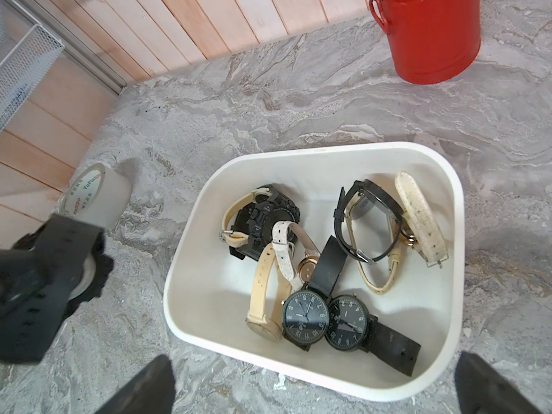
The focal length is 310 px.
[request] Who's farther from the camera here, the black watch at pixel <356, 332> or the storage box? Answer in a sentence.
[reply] Ranking the black watch at pixel <356, 332> and the storage box by depth, the farther comes out as the storage box.
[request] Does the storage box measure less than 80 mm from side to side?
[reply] no
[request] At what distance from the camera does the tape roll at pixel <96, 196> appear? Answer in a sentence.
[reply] From the lens, the tape roll at pixel <96, 196> is about 465 mm away.
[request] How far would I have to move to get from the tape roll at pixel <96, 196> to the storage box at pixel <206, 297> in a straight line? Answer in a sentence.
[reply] The tape roll at pixel <96, 196> and the storage box at pixel <206, 297> sit about 292 mm from each other.
